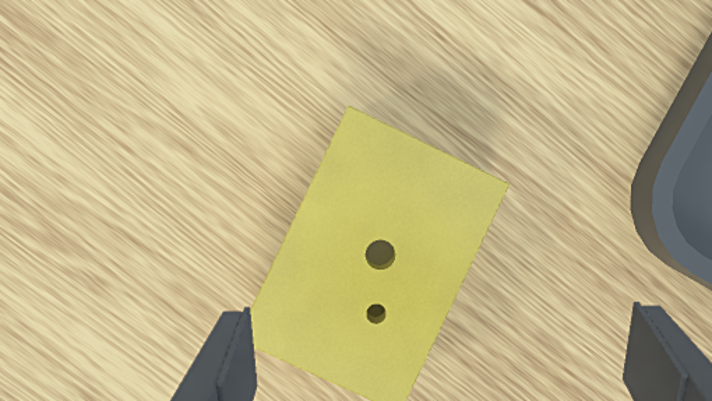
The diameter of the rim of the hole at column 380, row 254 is 10 mm.
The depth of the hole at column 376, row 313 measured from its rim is 11 mm.
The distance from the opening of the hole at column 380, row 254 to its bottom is 12 mm.
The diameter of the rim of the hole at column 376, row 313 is 7 mm.
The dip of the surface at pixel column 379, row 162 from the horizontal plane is 0°.
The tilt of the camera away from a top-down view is 2°.
